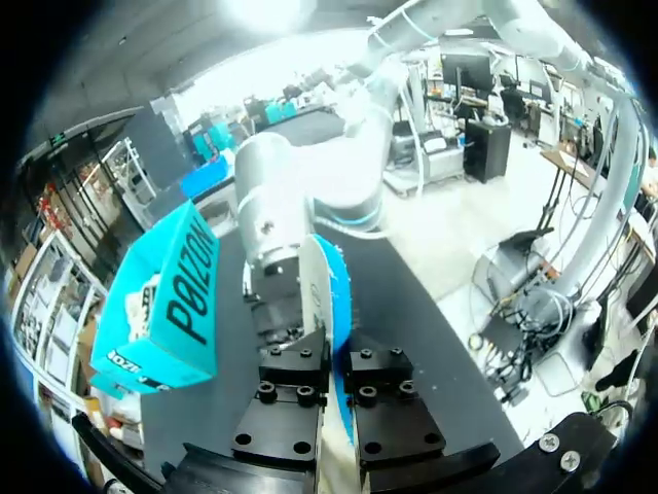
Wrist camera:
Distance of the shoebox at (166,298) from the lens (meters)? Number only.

0.26

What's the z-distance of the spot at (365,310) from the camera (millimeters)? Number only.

332

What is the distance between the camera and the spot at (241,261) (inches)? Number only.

19

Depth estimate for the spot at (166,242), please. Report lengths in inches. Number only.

19

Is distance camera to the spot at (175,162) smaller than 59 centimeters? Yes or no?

no

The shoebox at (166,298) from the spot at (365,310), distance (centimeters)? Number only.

33

